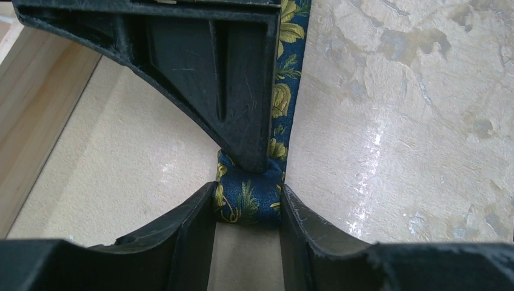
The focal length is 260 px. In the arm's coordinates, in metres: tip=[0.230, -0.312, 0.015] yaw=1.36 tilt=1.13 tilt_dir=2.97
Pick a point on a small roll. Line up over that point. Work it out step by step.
Small roll: pixel (248, 203)
Spot straight below the gripper: (247, 189)
Offset right in the picture ≈ 0.002 m
Offset up in the picture ≈ -0.009 m
Picture right, in the arm's axes = (cos(yaw), sin(yaw)) = (cos(1.36), sin(1.36)) = (0.209, 0.978)
Picture up, in the arm's axes = (-sin(yaw), cos(yaw)) = (-0.978, 0.209)
Move = offset right × picture right + offset up × picture up = 0.002 × (0.209, 0.978) + (-0.009) × (-0.978, 0.209) = (0.009, 0.000) m
Target = tip + move = (0.230, -0.312) + (0.009, 0.000) = (0.239, -0.312) m
Length of the move = √(0.009² + 0.000²) = 0.009 m
Already lined up (within 0.02 m)? 0.009 < 0.02, so yes
